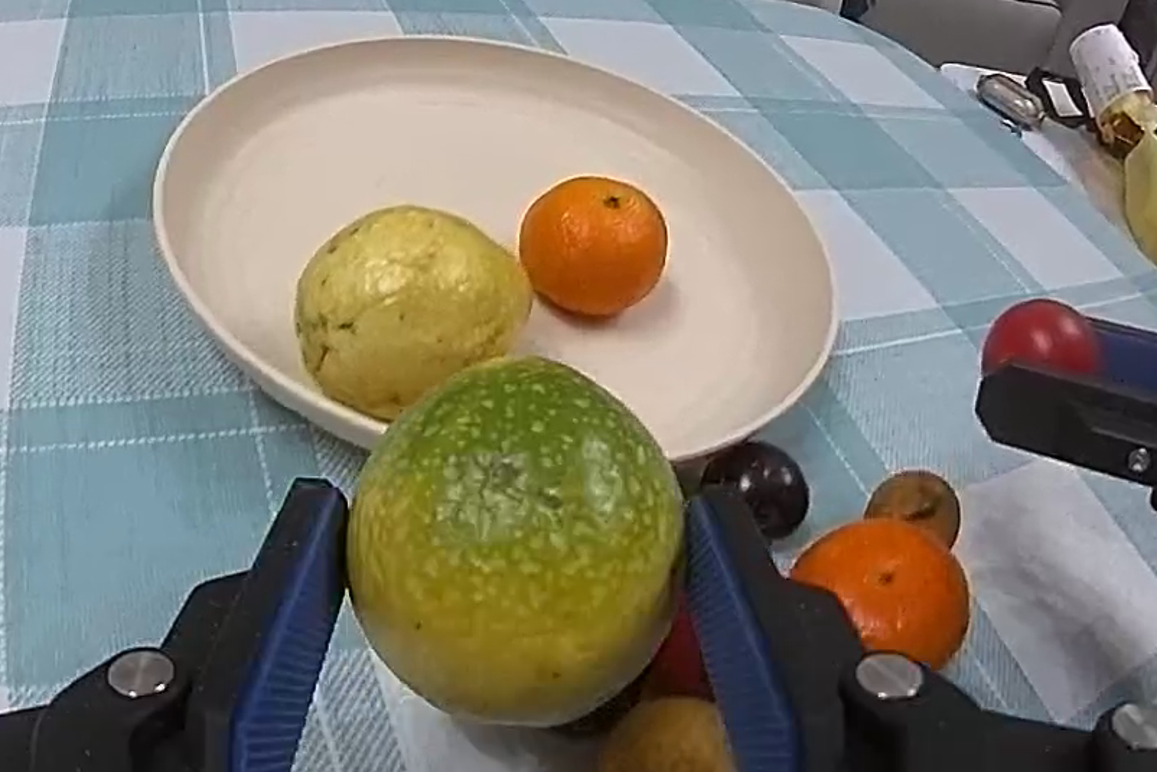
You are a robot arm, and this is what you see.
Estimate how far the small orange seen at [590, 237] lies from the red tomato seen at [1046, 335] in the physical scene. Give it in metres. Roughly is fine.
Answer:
approximately 0.12 m
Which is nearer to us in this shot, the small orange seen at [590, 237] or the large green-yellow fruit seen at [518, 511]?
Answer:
the large green-yellow fruit
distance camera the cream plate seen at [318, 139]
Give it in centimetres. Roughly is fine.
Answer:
approximately 29 cm
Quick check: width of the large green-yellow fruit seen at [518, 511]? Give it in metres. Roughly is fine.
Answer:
approximately 0.04 m
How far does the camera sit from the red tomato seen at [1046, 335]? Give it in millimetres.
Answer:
approximately 169 mm
